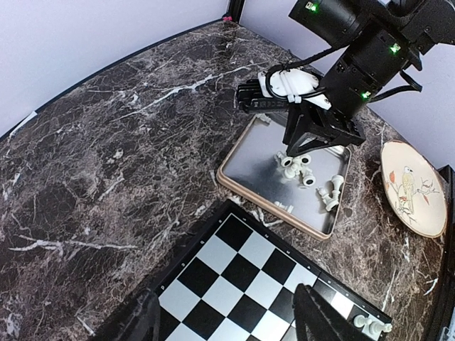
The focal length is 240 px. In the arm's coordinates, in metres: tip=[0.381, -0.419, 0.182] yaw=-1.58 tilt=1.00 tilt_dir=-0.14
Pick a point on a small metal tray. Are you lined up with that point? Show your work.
Small metal tray: pixel (249, 172)
Where the gripper would land if lowered straight down: (197, 306)
Error right in the image ≈ 0.064 m
Error up in the image ≈ 0.169 m
Image right, in the arm's axes = (cos(yaw), sin(yaw)) = (cos(-1.58), sin(-1.58)) = (-0.009, -1.000)
Image up, in the arm's axes = (-sin(yaw), cos(yaw)) = (1.000, -0.009)
Move = error right × image right + error up × image up = 0.064 × (-0.009, -1.000) + 0.169 × (1.000, -0.009) = (0.168, -0.066) m
Target = tip + move = (0.381, -0.419) + (0.168, -0.066) = (0.549, -0.485) m
Distance to move = √(0.168² + (-0.066)²) = 0.180 m
Lined up (within 0.02 m)? 0.180 ≥ 0.02, so no
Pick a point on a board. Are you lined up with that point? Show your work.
Board: pixel (228, 289)
Where the gripper would land if lowered straight down: (197, 306)
Error right in the image ≈ 0.032 m
Error up in the image ≈ 0.017 m
Image right, in the arm's axes = (cos(yaw), sin(yaw)) = (cos(-1.58), sin(-1.58)) = (-0.009, -1.000)
Image up, in the arm's axes = (-sin(yaw), cos(yaw)) = (1.000, -0.009)
Move = error right × image right + error up × image up = 0.032 × (-0.009, -1.000) + 0.017 × (1.000, -0.009) = (0.017, -0.032) m
Target = tip + move = (0.381, -0.419) + (0.017, -0.032) = (0.398, -0.451) m
Distance to move = √(0.017² + (-0.032)²) = 0.036 m
Lined up (within 0.02 m)? 0.036 ≥ 0.02, so no
